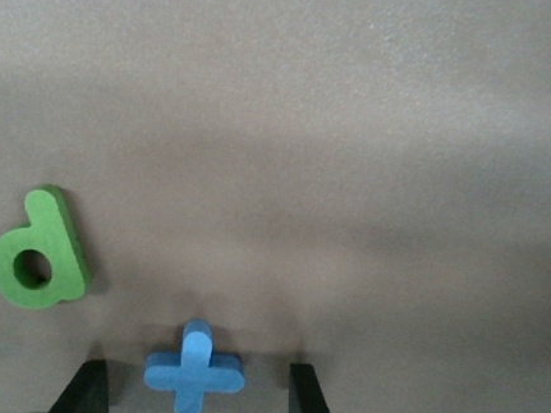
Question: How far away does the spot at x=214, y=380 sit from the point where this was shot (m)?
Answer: 0.142 meters, roughly.

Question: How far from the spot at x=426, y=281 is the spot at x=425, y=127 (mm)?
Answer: ~46 millimeters

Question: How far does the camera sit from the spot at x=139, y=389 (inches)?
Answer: Its depth is about 5.9 inches.

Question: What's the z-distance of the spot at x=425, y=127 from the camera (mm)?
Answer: About 142 millimeters.

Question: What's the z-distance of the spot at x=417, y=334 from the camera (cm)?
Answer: Its depth is about 15.8 centimeters.

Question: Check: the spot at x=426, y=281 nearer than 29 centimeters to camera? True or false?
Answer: True.

